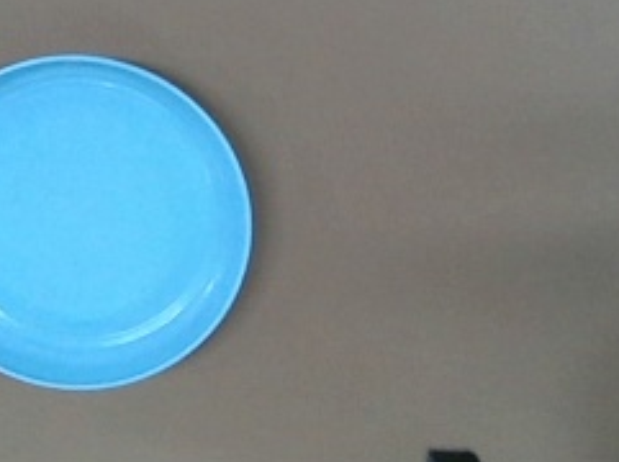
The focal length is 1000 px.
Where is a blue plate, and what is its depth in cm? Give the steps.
Location: (78, 204)
Edge pixels: (75, 57), (75, 388)
Span in pixels = 388 − 57 = 331 px
Real span ≈ 19.5 cm
Distance = focal length × real span / span in pixels = 1000 × 19.5 / 331 = 58.9 cm
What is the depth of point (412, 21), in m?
0.56
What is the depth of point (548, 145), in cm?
57.1
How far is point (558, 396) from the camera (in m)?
0.60
